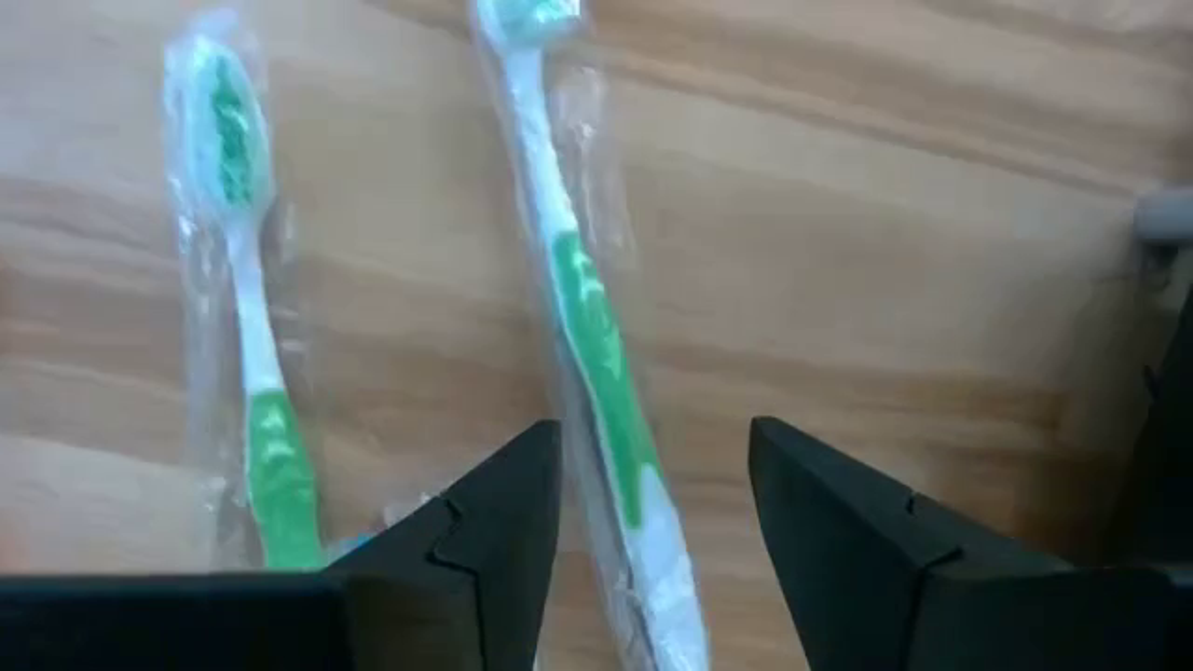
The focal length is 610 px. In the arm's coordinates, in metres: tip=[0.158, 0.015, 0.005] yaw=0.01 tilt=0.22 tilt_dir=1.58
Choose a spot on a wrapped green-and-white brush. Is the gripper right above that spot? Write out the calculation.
Wrapped green-and-white brush: pixel (595, 355)
Where the gripper would land: (657, 407)
Error right in the image ≈ -0.013 m
Error up in the image ≈ 0.012 m
Image right, in the arm's axes = (cos(yaw), sin(yaw)) = (cos(0.01), sin(0.01)) = (1.000, 0.010)
Image up, in the arm's axes = (-sin(yaw), cos(yaw)) = (-0.010, 1.000)
Move = error right · image right + error up · image up = -0.013 · (1.000, 0.010) + 0.012 · (-0.010, 1.000) = (-0.013, 0.012) m
New position = tip + move = (0.158, 0.015) + (-0.013, 0.012) = (0.145, 0.027) m
Distance to move = √((-0.013)² + 0.012²) = 0.018 m
Lined up (within 0.02 m)? 0.018 < 0.02, so yes
